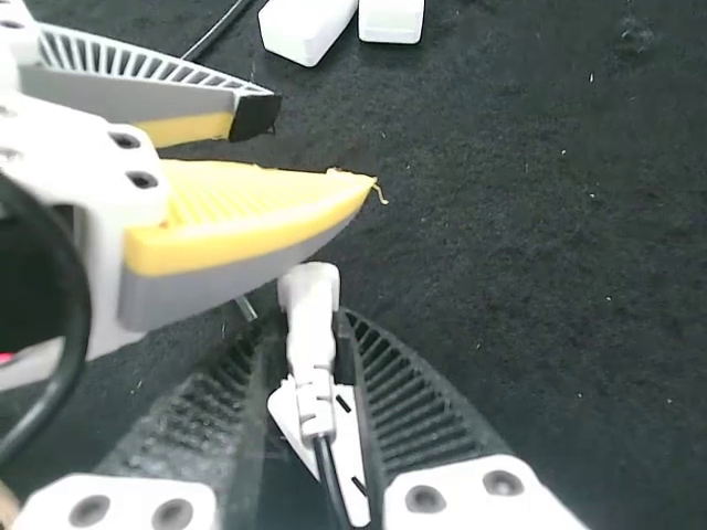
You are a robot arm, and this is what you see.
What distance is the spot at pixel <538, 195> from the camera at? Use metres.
0.209

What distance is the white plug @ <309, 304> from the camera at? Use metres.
0.121

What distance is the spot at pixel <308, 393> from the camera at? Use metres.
0.109

